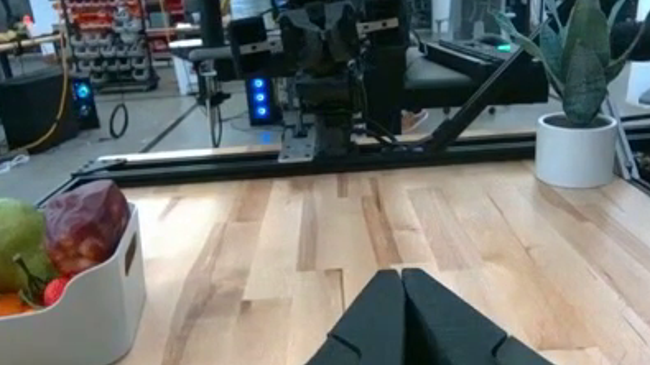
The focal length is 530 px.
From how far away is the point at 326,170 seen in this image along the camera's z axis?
2.505 feet

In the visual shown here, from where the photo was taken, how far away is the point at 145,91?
476.0cm

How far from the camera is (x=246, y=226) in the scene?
0.609 m

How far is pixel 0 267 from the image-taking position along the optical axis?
401 mm

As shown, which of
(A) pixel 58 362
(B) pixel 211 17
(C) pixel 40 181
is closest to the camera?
(A) pixel 58 362

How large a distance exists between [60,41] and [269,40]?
4.413m

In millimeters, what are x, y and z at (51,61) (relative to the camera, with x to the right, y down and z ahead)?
(-2268, -1005, 4566)

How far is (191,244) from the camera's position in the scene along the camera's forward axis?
1.879ft

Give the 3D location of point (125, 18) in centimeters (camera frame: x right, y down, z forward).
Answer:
(-161.9, -133.5, 446.1)

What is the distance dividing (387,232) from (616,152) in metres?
0.321

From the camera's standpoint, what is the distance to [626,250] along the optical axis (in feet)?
1.570

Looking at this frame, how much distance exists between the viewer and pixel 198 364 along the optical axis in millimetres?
379

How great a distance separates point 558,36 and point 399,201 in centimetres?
28.2

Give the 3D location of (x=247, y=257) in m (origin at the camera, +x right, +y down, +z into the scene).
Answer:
(-0.076, 0.075, 0.536)

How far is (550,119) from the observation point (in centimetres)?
67.0

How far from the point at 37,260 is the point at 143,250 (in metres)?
0.173

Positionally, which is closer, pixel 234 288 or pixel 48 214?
pixel 48 214

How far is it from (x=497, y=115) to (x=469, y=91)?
0.091 m

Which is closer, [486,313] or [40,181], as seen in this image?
[486,313]

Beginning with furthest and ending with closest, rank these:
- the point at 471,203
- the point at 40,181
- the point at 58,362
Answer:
the point at 40,181 > the point at 471,203 > the point at 58,362

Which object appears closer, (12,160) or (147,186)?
(147,186)

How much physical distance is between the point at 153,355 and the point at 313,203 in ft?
0.997

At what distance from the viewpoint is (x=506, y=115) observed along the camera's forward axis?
961 mm
